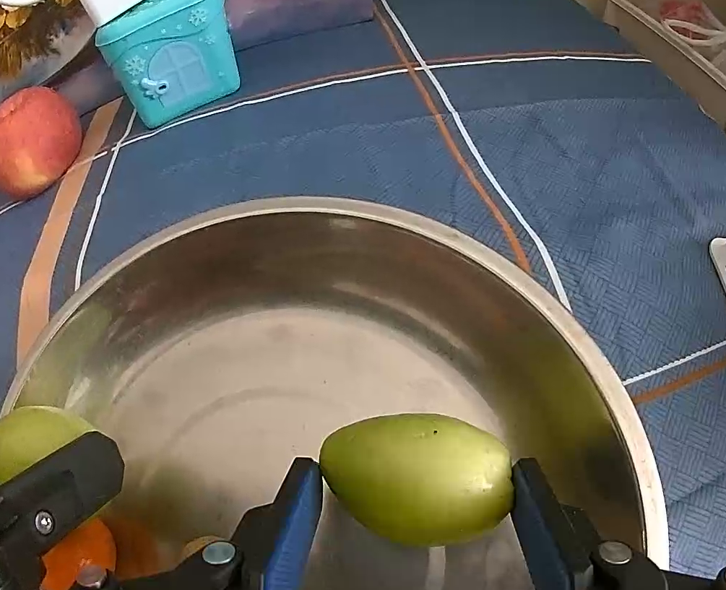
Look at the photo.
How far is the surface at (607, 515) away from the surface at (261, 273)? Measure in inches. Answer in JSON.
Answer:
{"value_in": 5.6}
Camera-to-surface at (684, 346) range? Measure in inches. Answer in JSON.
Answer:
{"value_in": 5.5}
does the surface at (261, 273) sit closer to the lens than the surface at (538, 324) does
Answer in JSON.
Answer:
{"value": false}
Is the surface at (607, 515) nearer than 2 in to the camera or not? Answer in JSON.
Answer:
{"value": false}
